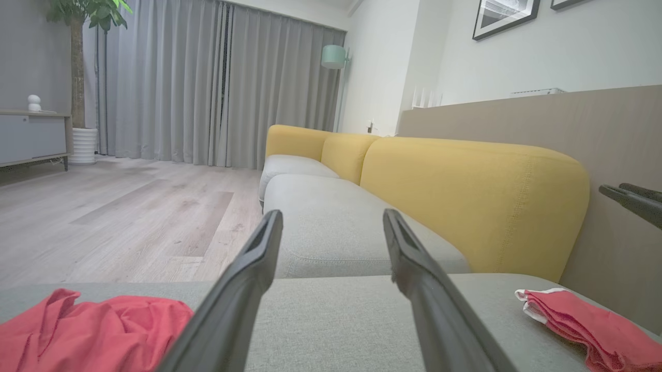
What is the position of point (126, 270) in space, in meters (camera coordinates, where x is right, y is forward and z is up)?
(-0.786, 0.946, -0.282)

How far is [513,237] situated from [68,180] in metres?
2.827

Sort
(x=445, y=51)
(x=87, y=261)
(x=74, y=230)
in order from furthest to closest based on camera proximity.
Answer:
(x=445, y=51) > (x=74, y=230) > (x=87, y=261)

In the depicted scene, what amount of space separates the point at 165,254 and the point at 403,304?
1.106 m

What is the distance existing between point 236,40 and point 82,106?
70.62 inches

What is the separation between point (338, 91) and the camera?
3.535 meters

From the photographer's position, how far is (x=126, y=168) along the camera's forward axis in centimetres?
253.4

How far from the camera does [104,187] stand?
1.833 m

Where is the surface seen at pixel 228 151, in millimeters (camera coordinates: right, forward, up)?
(-1370, 3354, 622)

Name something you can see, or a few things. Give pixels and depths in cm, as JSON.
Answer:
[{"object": "yellow backrest", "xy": [465, 196], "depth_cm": 83.4}]

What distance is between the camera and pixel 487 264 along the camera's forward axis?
73.7cm

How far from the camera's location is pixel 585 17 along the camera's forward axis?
99.3 centimetres

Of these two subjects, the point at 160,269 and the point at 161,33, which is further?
the point at 161,33

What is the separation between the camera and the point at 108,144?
2961 mm

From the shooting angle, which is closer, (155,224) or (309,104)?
(155,224)

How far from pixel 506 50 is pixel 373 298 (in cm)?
165.7

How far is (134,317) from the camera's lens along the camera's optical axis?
0.231 metres

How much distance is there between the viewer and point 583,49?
1.002 m
